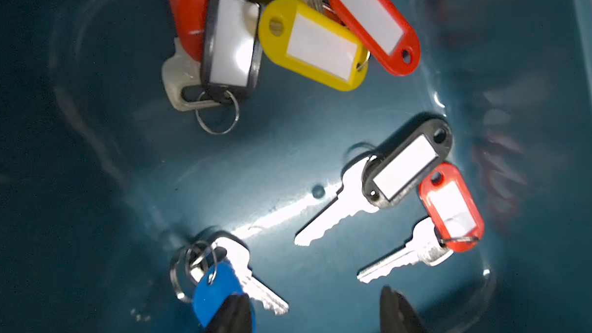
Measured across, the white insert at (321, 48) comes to 1.3 cm.
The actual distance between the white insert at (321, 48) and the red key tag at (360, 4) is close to 2.2 cm.
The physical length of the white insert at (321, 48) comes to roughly 2.6 cm.
